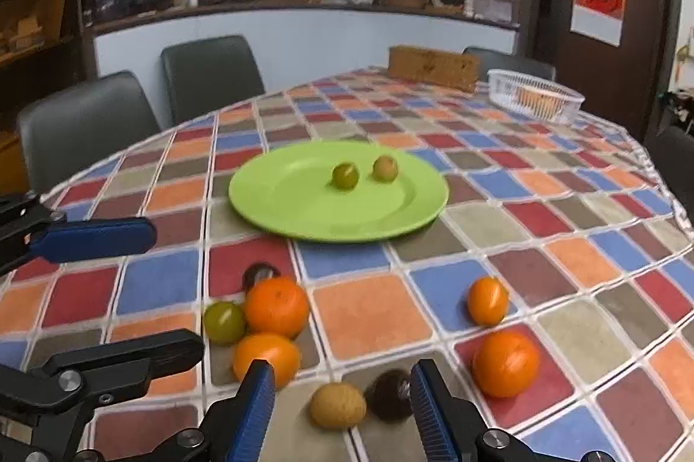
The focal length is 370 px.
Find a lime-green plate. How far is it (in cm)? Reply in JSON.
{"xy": [284, 192], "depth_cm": 37.3}
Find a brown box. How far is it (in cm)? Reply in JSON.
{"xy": [412, 63], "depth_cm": 91.0}
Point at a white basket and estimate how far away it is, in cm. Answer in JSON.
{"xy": [518, 92], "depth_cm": 71.3}
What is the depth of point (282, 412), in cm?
19.0
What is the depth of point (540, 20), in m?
1.65
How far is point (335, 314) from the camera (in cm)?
24.9
